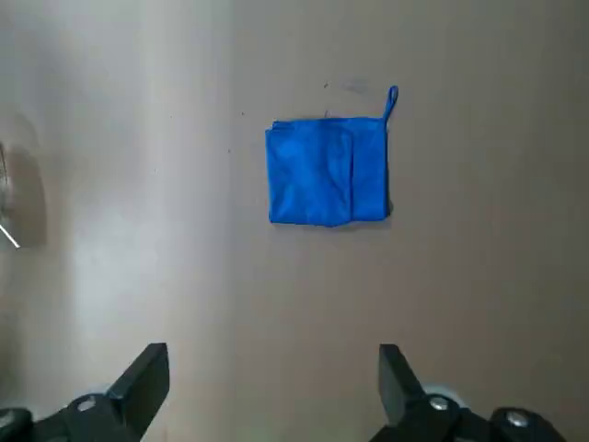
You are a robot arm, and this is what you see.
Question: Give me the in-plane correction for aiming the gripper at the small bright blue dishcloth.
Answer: Right by 5.3 centimeters, up by 7.4 centimeters

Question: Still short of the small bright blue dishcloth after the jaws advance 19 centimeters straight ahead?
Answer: Yes

